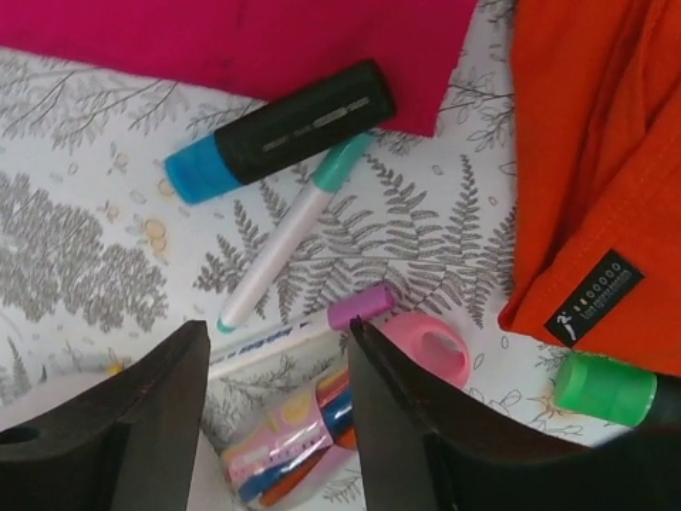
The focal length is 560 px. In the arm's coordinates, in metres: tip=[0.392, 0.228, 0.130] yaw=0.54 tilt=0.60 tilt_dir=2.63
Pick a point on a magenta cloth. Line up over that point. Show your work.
Magenta cloth: at (235, 3)
Where the gripper would land: (361, 221)
Error right in the image ≈ -0.048 m
Error up in the image ≈ 0.088 m
Image right, in the arm's axes = (cos(yaw), sin(yaw)) = (cos(0.54), sin(0.54)) = (0.858, 0.514)
Image up, in the arm's axes = (-sin(yaw), cos(yaw)) = (-0.514, 0.858)
Move = error right · image right + error up · image up = -0.048 · (0.858, 0.514) + 0.088 · (-0.514, 0.858) = (-0.086, 0.051) m
New position = tip + move = (0.392, 0.228) + (-0.086, 0.051) = (0.306, 0.279) m
Distance to move = √((-0.086)² + 0.051²) = 0.100 m
Already lined up (within 0.02 m)? 0.100 ≥ 0.02, so no
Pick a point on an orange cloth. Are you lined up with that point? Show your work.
Orange cloth: at (624, 49)
Where the gripper would land: (361, 221)
Error right in the image ≈ 0.088 m
Error up in the image ≈ 0.072 m
Image right, in the arm's axes = (cos(yaw), sin(yaw)) = (cos(0.54), sin(0.54)) = (0.858, 0.514)
Image up, in the arm's axes = (-sin(yaw), cos(yaw)) = (-0.514, 0.858)
Move = error right · image right + error up · image up = 0.088 · (0.858, 0.514) + 0.072 · (-0.514, 0.858) = (0.038, 0.107) m
New position = tip + move = (0.392, 0.228) + (0.038, 0.107) = (0.430, 0.335) m
Distance to move = √(0.038² + 0.107²) = 0.114 m
Lined up (within 0.02 m)? 0.114 ≥ 0.02, so no
